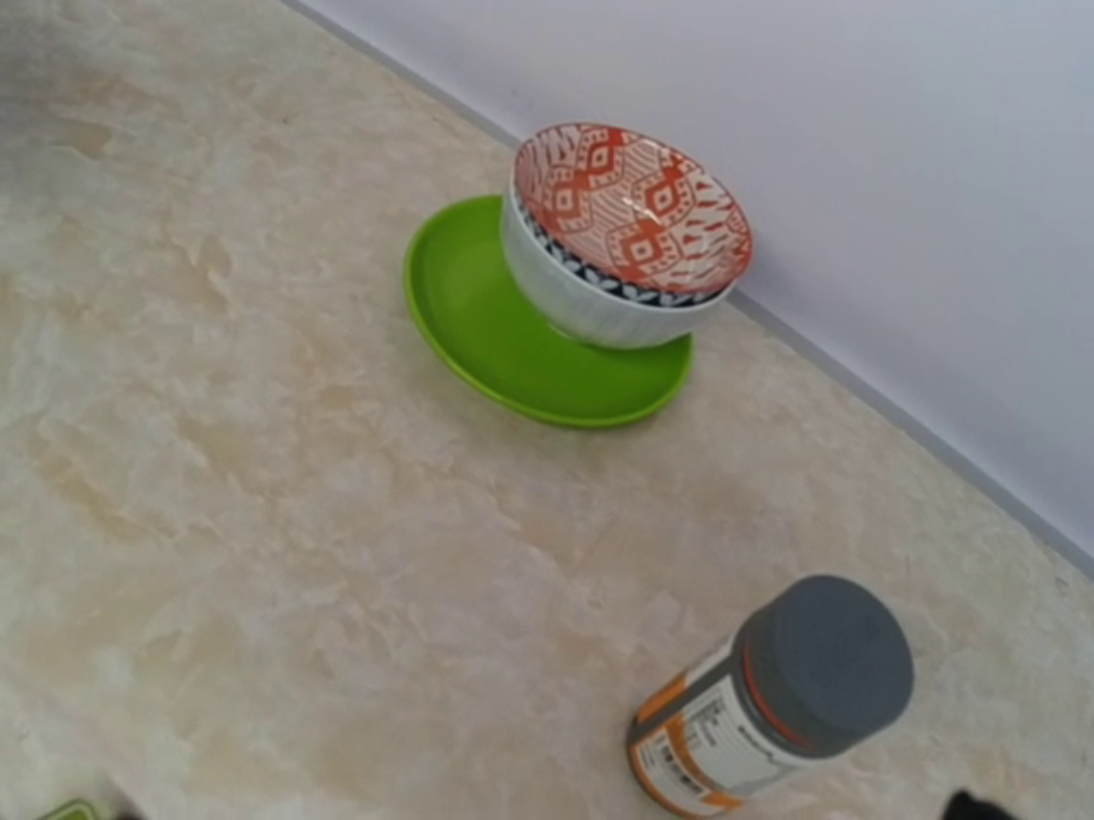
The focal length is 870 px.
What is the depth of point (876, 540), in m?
0.43
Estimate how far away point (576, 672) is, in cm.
33.4
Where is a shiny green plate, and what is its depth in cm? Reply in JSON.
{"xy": [469, 308], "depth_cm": 42.4}
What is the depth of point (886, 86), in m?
0.42
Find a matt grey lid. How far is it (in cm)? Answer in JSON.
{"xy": [826, 653], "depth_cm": 24.4}
